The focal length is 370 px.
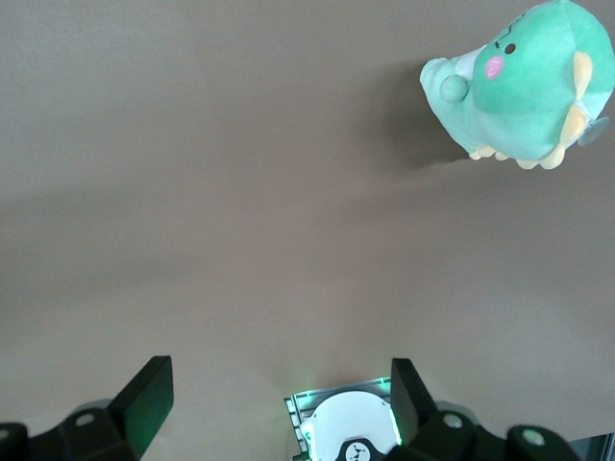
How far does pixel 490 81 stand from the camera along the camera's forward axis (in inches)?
12.47

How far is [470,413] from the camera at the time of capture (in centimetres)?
71.1

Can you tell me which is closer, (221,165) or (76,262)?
(221,165)

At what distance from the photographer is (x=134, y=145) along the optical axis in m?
0.460

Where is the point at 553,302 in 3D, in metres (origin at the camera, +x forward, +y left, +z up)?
(0.607, -0.401, -0.116)

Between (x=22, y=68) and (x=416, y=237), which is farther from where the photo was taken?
(x=416, y=237)

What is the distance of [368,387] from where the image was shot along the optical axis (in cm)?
66.6

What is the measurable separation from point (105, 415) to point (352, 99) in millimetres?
421

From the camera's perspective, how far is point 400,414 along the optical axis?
0.133m

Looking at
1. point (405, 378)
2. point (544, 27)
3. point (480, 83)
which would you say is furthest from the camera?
point (480, 83)

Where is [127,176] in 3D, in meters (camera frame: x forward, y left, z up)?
(0.475, 0.234, 0.072)

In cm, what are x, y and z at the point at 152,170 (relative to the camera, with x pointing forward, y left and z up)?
(47.4, 20.1, 7.9)

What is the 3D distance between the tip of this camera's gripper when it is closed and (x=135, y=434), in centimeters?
6.4

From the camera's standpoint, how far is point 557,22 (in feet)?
0.929

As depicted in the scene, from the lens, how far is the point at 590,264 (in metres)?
0.580

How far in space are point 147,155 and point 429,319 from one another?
48.6cm

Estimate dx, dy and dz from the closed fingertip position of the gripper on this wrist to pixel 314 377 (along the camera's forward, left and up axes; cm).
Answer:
(48.3, -1.9, -19.5)

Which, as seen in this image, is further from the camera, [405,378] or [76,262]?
[76,262]

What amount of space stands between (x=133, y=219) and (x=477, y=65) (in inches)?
17.47

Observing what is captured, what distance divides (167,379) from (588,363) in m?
0.796

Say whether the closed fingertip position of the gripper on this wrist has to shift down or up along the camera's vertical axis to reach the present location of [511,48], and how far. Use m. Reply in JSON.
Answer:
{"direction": "up", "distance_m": 0.209}

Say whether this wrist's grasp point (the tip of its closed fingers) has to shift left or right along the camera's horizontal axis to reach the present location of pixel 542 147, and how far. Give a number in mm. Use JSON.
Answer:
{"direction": "right", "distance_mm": 211}

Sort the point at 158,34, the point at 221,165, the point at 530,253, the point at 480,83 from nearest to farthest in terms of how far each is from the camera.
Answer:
1. the point at 480,83
2. the point at 158,34
3. the point at 221,165
4. the point at 530,253

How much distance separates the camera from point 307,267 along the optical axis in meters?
0.549

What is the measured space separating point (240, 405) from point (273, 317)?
206mm

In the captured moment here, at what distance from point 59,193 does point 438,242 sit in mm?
523

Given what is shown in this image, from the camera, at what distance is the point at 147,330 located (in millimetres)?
580
